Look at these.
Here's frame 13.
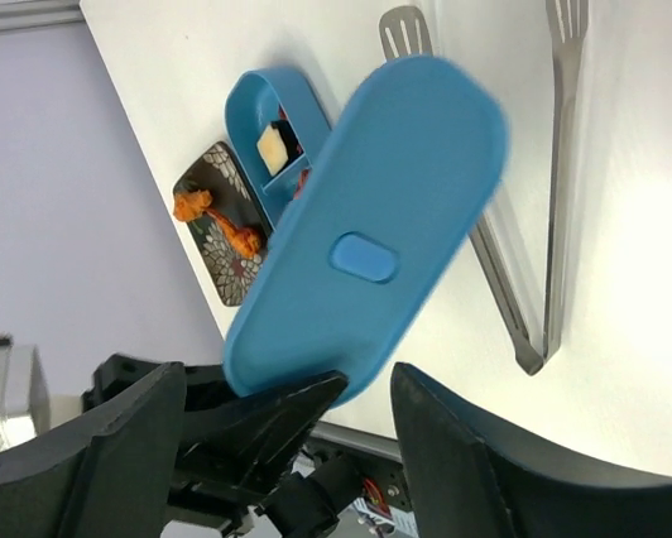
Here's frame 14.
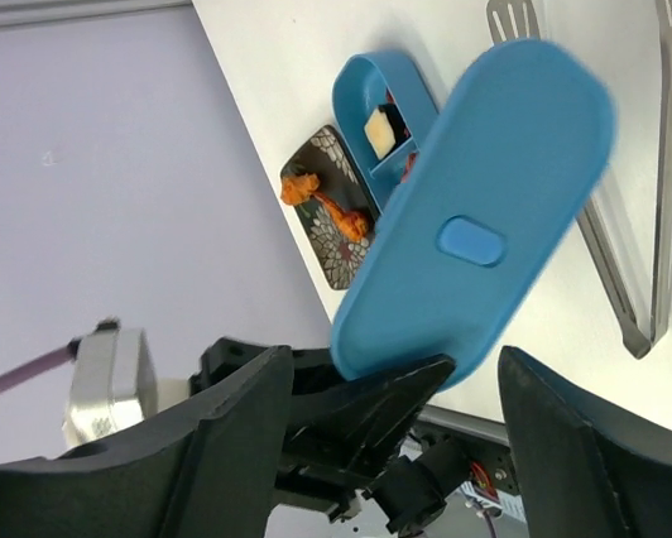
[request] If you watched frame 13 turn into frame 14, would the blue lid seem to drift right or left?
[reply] right
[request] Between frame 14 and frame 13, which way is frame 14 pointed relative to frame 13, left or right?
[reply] left
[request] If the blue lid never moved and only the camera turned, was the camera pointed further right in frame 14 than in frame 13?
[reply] no
